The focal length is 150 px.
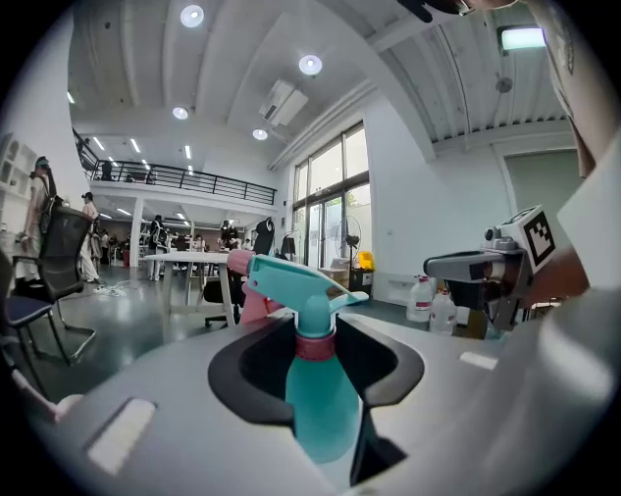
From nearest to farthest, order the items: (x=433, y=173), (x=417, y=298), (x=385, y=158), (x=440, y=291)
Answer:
(x=440, y=291) < (x=417, y=298) < (x=433, y=173) < (x=385, y=158)

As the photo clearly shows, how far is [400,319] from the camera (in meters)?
1.586

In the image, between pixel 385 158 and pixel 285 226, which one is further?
pixel 285 226

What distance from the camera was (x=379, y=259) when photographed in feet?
8.434

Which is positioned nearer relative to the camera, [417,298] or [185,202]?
[417,298]

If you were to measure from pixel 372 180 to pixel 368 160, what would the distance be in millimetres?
516

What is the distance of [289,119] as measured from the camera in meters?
3.887

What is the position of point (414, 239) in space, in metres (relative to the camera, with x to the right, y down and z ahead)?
(1.684, -0.131, 2.104)

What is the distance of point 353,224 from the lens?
3.406 meters

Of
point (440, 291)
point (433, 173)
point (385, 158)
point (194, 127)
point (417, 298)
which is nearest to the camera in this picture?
point (440, 291)

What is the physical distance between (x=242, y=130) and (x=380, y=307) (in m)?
7.569

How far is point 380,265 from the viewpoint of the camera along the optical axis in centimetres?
254.7

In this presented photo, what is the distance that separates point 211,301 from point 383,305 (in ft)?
7.467

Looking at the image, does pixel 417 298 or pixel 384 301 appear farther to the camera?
pixel 384 301

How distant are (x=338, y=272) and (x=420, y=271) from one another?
56.44 inches

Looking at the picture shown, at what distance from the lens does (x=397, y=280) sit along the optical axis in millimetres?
2183

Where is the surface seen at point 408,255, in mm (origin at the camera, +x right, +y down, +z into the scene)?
(1610, 126, 2167)

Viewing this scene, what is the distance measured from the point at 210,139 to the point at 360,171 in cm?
598.5

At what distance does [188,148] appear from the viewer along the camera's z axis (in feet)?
14.094

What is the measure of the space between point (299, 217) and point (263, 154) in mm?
3617

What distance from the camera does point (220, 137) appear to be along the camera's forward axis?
472.8 centimetres

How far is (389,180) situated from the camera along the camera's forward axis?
2419mm

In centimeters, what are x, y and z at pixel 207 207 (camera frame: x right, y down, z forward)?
(-389.0, -152.3, 485.6)
